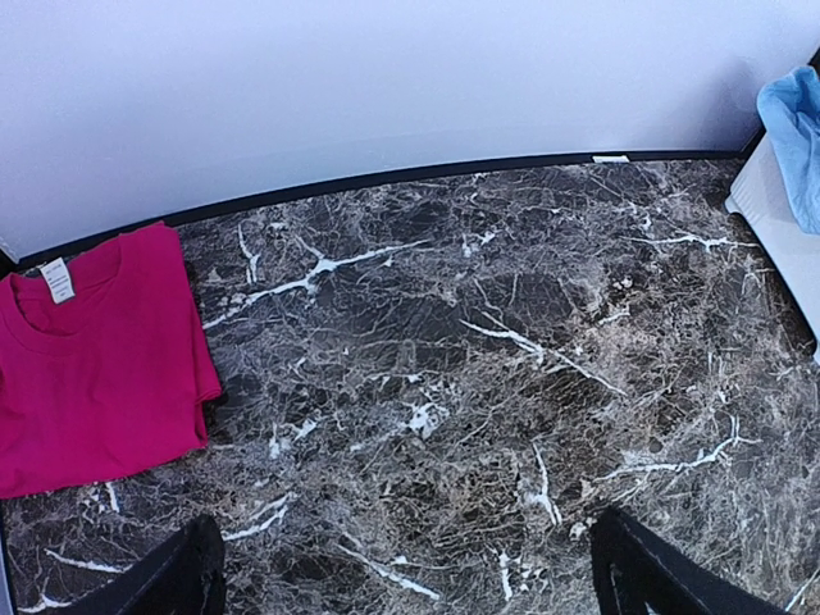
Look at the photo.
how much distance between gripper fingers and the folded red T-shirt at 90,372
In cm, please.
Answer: 32.7 centimetres.
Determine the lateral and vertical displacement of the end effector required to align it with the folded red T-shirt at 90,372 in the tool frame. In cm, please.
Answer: 25.6 centimetres left / 8.1 centimetres down.
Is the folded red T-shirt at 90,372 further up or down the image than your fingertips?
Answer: Up.
